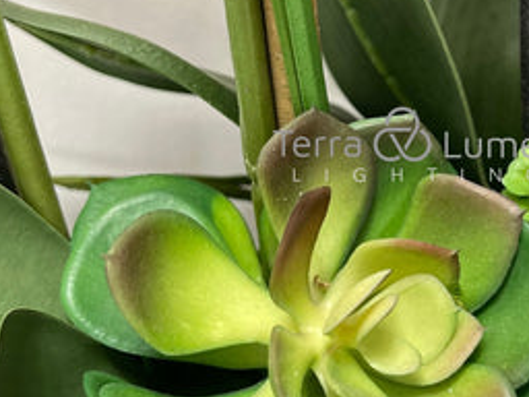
In reality, the succulent leaf near column 116, row 222 is 0.041 m wide.
The depth of the succulent leaf near column 116, row 222 is 0.424 m.
Seen from the camera, the green succulent rosette near column 331, row 344 lies at a depth of 0.420 m.
